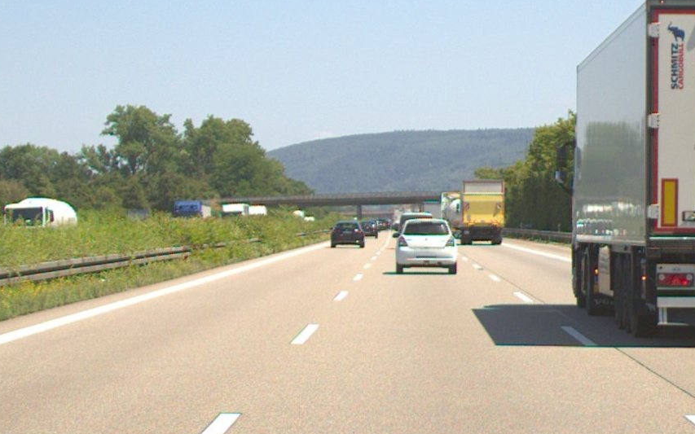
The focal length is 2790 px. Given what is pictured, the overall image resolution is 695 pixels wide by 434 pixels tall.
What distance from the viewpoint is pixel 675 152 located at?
31374mm

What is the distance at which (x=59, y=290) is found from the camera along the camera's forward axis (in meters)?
44.4

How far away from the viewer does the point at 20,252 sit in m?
43.3

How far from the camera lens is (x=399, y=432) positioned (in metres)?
19.5

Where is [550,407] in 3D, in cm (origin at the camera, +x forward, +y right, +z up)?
(2201, 160, -150)

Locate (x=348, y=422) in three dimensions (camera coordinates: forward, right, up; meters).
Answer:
(20.47, 0.01, -1.50)

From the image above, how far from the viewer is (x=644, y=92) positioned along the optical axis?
37.0m

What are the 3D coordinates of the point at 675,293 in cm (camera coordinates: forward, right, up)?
(3373, 398, -92)

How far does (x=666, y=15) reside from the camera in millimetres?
33474

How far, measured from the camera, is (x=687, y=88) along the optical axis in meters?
30.9

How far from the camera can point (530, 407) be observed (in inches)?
867

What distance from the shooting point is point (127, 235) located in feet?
194
